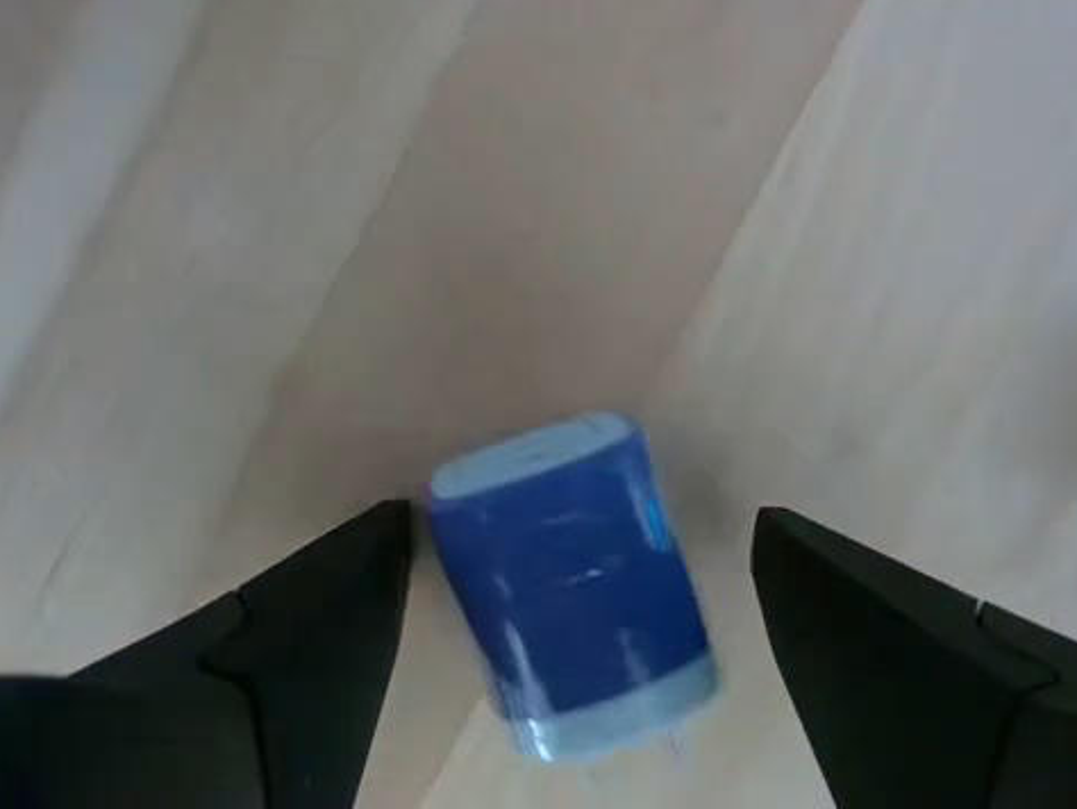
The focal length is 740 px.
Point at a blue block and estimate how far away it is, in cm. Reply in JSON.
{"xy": [571, 585], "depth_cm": 8.2}
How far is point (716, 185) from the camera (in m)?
0.105
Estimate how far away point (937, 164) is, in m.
0.107
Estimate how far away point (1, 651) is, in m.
0.106
